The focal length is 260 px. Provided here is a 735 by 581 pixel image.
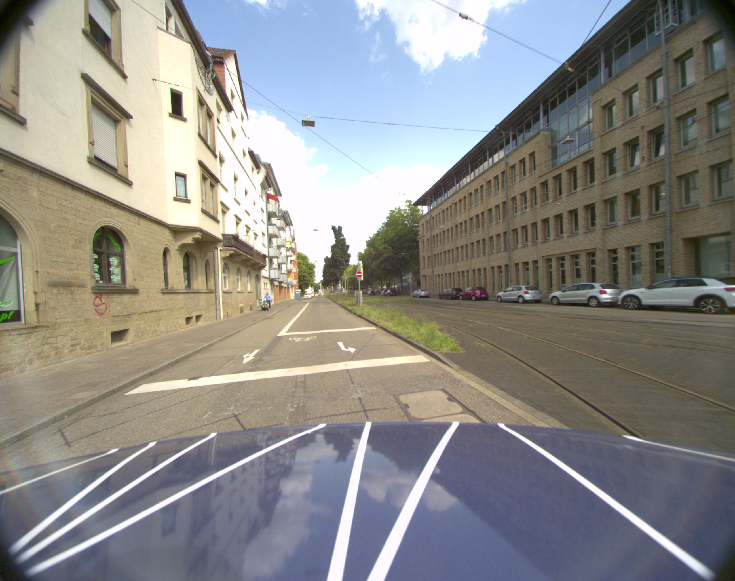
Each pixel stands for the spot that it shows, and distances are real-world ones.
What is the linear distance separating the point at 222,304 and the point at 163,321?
6416 mm

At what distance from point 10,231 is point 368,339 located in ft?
28.3

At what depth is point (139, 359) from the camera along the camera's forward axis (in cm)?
699

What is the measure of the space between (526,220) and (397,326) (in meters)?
22.1

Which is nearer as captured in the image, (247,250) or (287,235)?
(247,250)

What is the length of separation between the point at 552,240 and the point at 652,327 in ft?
52.5

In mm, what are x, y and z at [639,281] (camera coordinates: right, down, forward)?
(17585, -750, 16778)

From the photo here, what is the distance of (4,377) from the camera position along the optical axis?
16.7 ft

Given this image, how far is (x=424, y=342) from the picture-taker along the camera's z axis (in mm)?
6691

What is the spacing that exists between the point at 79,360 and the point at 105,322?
1242mm

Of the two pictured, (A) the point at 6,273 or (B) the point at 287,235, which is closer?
(A) the point at 6,273

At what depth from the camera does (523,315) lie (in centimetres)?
1283

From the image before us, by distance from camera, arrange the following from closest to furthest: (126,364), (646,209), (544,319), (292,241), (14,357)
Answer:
1. (14,357)
2. (126,364)
3. (544,319)
4. (646,209)
5. (292,241)

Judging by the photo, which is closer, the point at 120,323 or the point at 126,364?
the point at 126,364

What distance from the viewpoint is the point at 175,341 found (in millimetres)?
9630

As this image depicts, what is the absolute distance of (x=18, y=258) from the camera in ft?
18.3

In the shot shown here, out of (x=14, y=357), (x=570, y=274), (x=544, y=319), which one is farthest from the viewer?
(x=570, y=274)

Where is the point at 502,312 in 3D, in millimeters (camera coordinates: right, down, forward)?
(7683, 1098, 14823)

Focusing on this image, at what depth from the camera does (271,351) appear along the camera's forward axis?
7679 millimetres

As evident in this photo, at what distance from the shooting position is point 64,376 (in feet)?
18.5

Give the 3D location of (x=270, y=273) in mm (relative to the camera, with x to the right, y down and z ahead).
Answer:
(-12620, -2495, 32929)

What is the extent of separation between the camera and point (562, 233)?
76.8 feet

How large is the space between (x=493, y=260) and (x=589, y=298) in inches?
613
